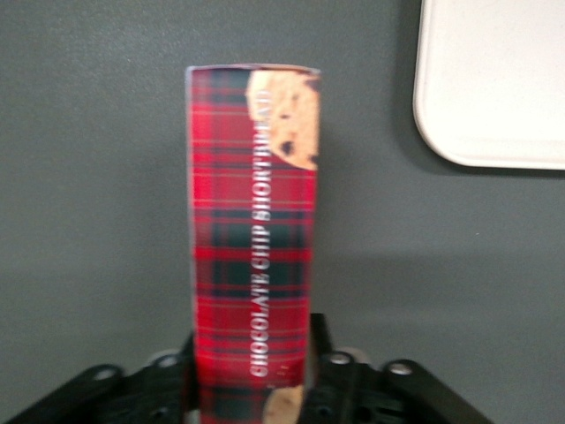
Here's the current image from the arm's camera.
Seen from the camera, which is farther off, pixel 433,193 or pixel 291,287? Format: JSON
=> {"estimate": "pixel 433,193"}
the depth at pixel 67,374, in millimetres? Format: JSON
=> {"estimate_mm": 203}
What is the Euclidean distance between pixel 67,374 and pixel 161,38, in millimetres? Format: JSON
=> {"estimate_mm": 199}
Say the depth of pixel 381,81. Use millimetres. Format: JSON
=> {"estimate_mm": 185}
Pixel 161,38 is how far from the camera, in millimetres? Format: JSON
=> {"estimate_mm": 176}
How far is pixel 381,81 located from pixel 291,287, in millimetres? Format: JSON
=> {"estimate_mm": 131}
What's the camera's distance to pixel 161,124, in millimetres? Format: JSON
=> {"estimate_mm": 183}
